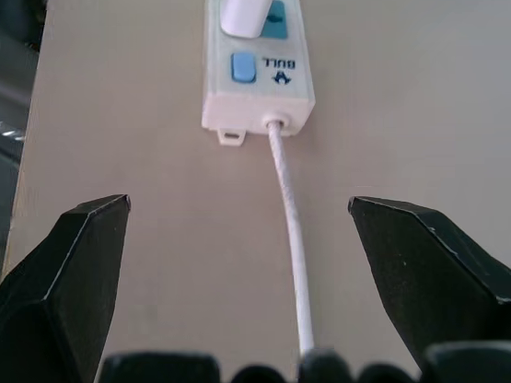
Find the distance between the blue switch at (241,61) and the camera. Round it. 20 cm
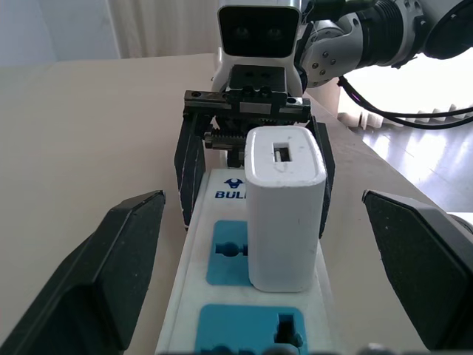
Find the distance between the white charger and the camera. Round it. 9 cm
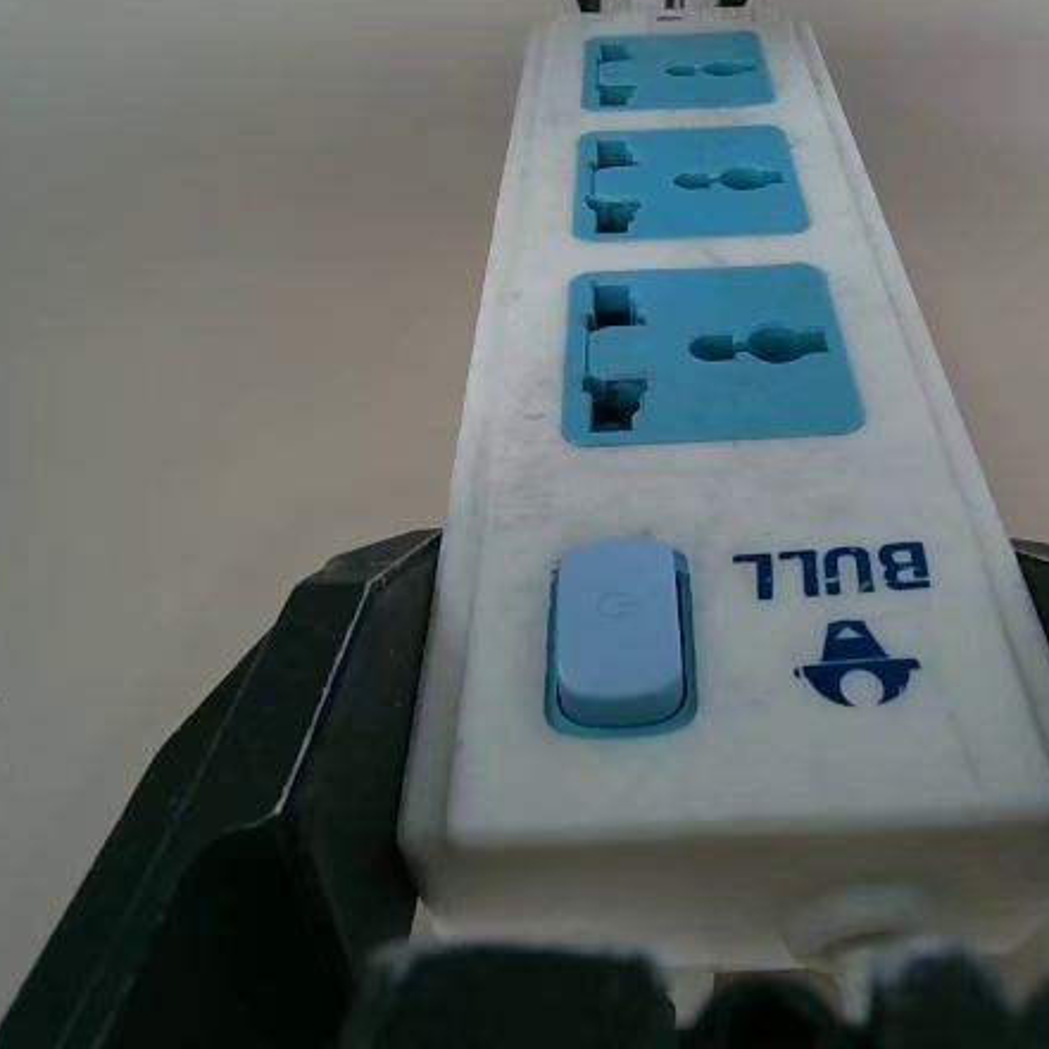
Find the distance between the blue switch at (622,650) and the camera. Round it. 8 cm
